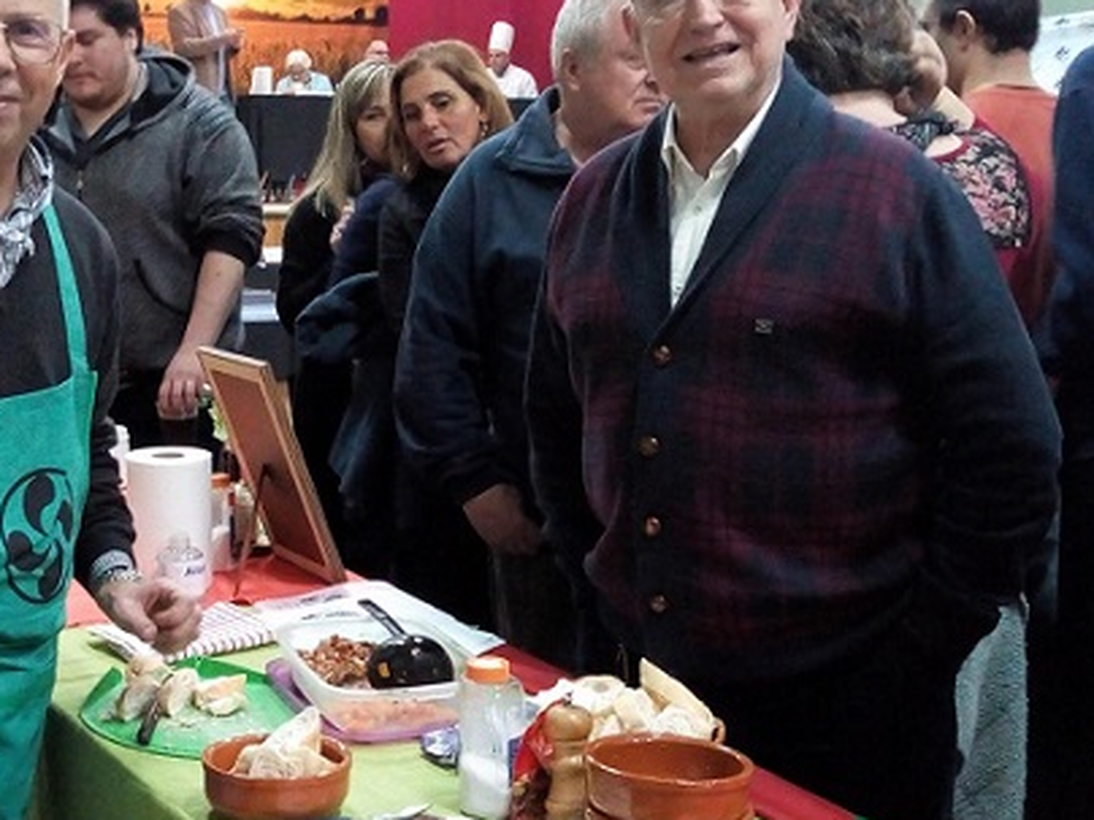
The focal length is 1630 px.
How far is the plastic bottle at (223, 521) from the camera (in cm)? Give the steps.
Edge pixels: (221, 472), (222, 572)
Physical size ≈ 16.5 cm
Size in the image = sqrt((222 - 221)^2 + (572 - 472)^2) = 100 px
Depth = focal length * physical size / size in the image = 1630 * 16.5 / 100 = 268.9 cm
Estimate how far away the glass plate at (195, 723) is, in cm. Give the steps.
Edge pixels: (79, 718), (290, 702)
Physical size ≈ 24.2 cm
Size in the image = sqrt((290 - 79)^2 + (718 - 702)^2) = 212 px
Depth = focal length * physical size / size in the image = 1630 * 24.2 / 212 = 186.1 cm
